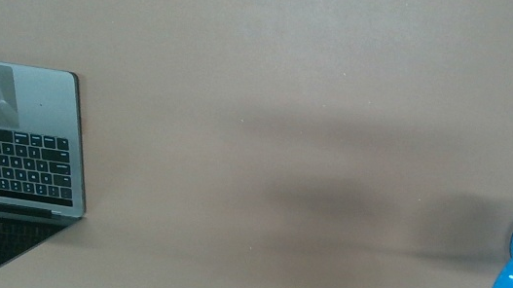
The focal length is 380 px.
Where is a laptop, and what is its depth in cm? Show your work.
Location: (39, 171)
Edges: (39, 68), (39, 242)
Apparent span = 242 - 68 = 174 px
True span: about 23.2 cm
Depth = focal length * true span / apparent span = 380 * 23.2 / 174 = 50.7 cm
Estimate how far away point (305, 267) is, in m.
0.572
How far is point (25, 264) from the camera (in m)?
0.598
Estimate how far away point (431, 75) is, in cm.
47.8
